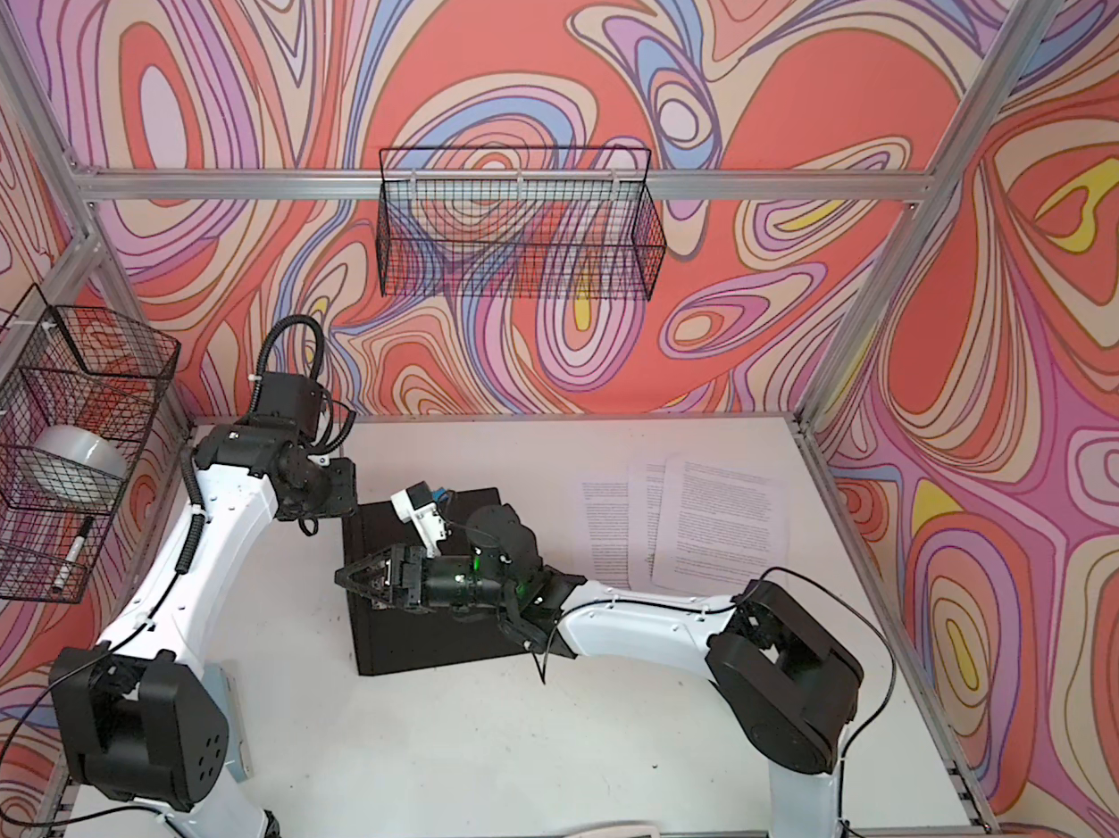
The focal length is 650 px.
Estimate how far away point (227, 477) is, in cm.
55.4
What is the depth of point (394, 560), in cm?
70.3
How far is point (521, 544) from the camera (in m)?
0.65
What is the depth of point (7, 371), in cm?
75.4
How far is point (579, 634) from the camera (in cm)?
63.9
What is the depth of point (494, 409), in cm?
127.8
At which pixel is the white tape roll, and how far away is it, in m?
(93, 448), 0.757 m
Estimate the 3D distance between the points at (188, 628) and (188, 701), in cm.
5.0
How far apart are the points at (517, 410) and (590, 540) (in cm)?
33.6
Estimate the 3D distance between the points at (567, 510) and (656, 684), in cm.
32.0
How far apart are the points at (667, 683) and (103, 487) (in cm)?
76.0
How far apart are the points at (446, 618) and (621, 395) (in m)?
0.69
